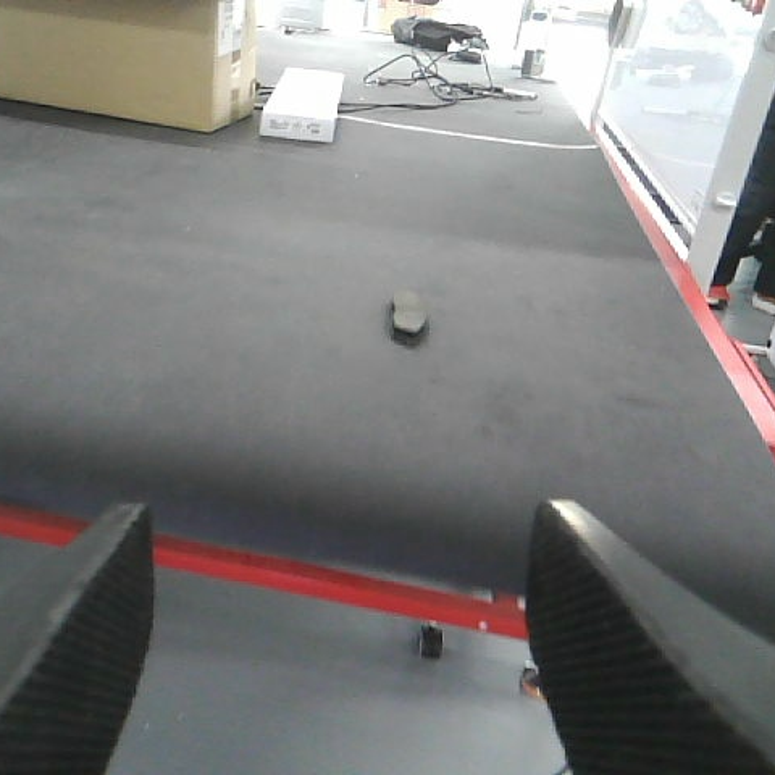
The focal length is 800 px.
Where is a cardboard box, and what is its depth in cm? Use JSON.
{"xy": [171, 63], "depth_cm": 143.5}
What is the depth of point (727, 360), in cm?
81.7
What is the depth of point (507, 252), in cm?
104.5
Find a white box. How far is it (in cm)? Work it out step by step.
Pixel: (301, 112)
Endpoints: (269, 100), (336, 108)
Apparent size = √((336 - 269)² + (108 - 100)²) = 67 px
Physical size ≈ 13.3 cm
Distance = focal length × physical size / apparent size = 800 × 13.3 / 67 = 158.8 cm
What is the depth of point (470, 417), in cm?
65.9
